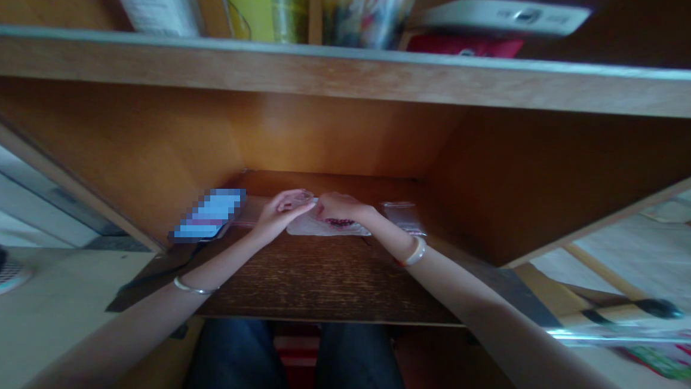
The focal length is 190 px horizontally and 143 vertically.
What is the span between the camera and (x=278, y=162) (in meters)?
0.542

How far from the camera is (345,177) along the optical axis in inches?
23.98

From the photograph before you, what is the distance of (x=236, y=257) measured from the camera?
0.265m

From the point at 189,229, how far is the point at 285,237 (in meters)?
0.170

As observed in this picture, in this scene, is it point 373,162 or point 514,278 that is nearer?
point 514,278

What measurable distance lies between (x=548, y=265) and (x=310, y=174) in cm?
63.0

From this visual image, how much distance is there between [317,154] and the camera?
1.719 feet

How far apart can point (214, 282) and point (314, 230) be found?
0.610 feet

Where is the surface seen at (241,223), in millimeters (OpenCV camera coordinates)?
(-208, 77, 361)

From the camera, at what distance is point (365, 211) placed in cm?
31.3

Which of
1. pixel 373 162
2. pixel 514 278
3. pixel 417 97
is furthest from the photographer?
pixel 373 162

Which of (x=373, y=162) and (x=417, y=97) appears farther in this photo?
(x=373, y=162)

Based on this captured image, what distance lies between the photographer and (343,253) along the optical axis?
1.137ft

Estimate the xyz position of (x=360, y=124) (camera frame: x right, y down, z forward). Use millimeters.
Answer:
(35, -227, 464)

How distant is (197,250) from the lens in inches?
11.50

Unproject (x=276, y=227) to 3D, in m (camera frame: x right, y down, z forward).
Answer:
(-0.111, 0.070, 0.295)

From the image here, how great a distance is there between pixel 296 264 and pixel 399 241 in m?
0.174

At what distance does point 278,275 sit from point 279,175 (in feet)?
1.269

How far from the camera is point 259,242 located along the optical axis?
0.943 ft

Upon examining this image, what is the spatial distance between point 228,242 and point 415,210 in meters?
0.385

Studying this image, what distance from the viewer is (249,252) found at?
28.3 centimetres

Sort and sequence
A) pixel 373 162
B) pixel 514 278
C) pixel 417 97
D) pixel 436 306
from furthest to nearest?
pixel 373 162, pixel 514 278, pixel 436 306, pixel 417 97
